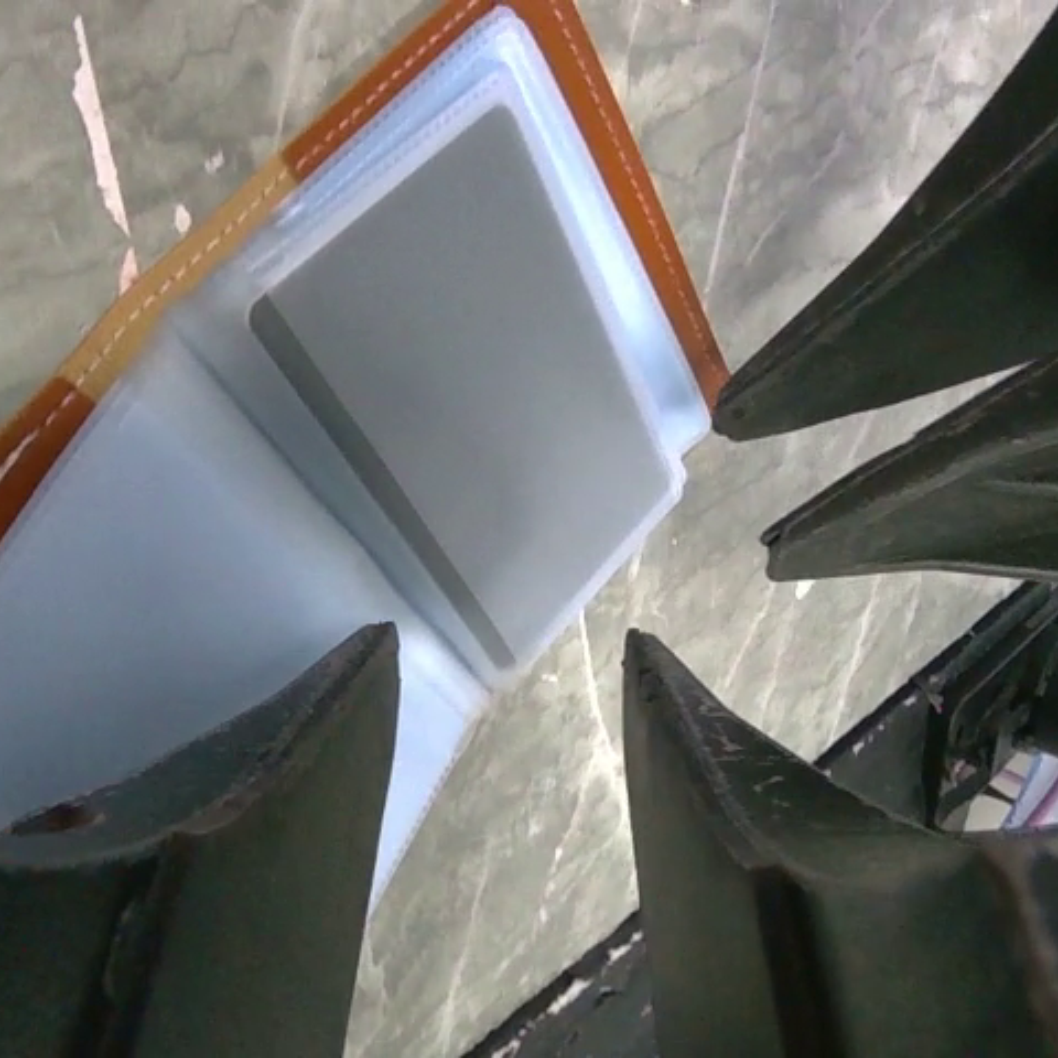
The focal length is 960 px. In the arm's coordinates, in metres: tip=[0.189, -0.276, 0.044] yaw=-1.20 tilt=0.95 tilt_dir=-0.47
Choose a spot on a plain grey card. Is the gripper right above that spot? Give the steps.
Plain grey card: at (430, 331)
Where the gripper would land: (426, 610)
Error right in the image ≈ 0.001 m
Error up in the image ≈ 0.047 m
Image right, in the arm's axes = (cos(yaw), sin(yaw)) = (cos(-1.20), sin(-1.20)) = (0.362, -0.932)
Image up, in the arm's axes = (-sin(yaw), cos(yaw)) = (0.932, 0.362)
Move = error right × image right + error up × image up = 0.001 × (0.362, -0.932) + 0.047 × (0.932, 0.362) = (0.044, 0.016) m
Goal = tip + move = (0.189, -0.276) + (0.044, 0.016) = (0.233, -0.260) m
Length of the move = √(0.044² + 0.016²) = 0.047 m
Lined up (within 0.02 m)? 0.047 ≥ 0.02, so no
